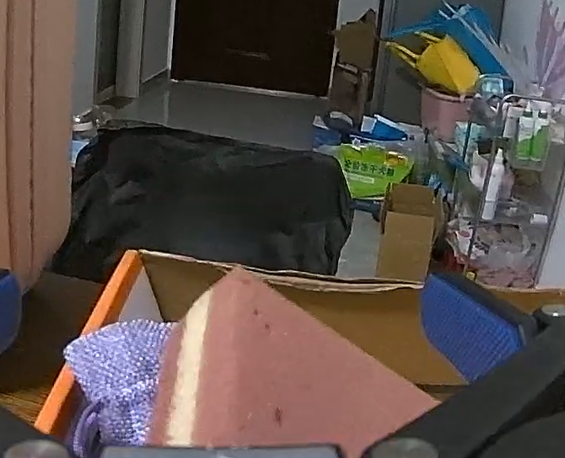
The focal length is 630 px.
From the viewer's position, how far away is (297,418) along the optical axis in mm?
147

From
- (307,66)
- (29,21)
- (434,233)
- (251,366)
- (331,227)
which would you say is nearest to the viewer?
(251,366)

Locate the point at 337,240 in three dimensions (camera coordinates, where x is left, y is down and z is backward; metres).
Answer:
(-0.092, 0.020, -1.055)

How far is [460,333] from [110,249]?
39.00 inches

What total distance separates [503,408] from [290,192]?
39.06 inches

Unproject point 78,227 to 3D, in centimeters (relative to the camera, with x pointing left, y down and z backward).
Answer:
(35.3, 0.4, -106.5)

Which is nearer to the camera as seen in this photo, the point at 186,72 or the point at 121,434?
the point at 121,434

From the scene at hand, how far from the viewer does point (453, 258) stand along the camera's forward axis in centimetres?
205.1

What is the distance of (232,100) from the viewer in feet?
14.156

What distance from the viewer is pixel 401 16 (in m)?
2.651

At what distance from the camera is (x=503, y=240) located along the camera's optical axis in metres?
1.927

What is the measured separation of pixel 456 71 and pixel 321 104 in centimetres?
228.0

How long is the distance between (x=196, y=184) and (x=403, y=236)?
1037mm

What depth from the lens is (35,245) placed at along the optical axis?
1.081 feet

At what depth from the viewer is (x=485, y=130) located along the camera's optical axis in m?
1.941

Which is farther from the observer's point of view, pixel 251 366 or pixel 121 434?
pixel 121 434

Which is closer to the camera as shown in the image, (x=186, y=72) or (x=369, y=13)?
(x=369, y=13)

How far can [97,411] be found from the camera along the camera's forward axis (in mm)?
180

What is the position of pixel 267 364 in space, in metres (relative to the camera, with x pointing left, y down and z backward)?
(0.003, 0.035, -0.157)

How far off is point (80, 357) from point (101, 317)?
0.187 feet

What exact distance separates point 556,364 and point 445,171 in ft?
7.441

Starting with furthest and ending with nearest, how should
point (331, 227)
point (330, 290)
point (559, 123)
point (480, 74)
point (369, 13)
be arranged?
point (369, 13), point (480, 74), point (559, 123), point (331, 227), point (330, 290)

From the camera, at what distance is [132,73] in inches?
151.20
